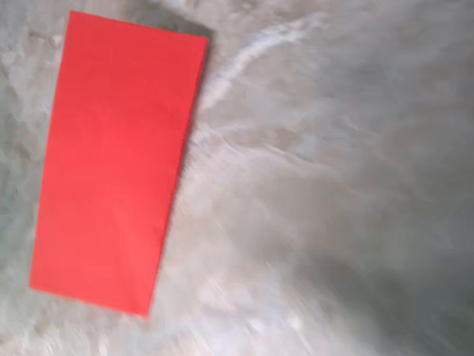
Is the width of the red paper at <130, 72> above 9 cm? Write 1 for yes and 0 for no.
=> 0
